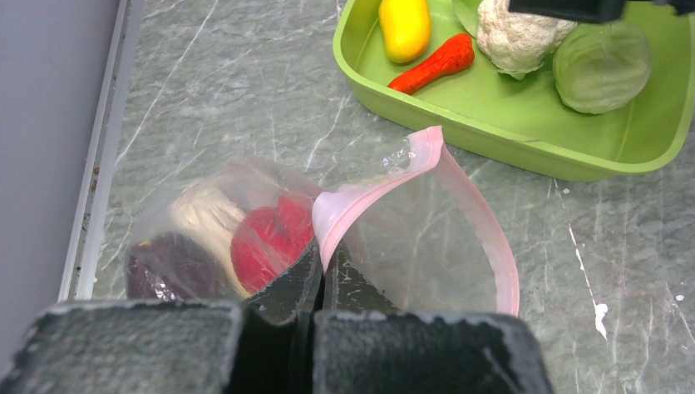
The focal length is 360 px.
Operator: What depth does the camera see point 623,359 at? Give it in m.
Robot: roughly 0.33 metres
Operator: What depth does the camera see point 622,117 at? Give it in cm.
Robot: roughly 42 centimetres
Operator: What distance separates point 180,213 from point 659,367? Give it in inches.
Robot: roughly 19 inches
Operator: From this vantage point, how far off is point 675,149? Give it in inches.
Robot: roughly 13 inches
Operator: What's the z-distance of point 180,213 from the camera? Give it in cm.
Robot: roughly 35 centimetres
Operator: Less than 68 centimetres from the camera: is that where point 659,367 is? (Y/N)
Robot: Y
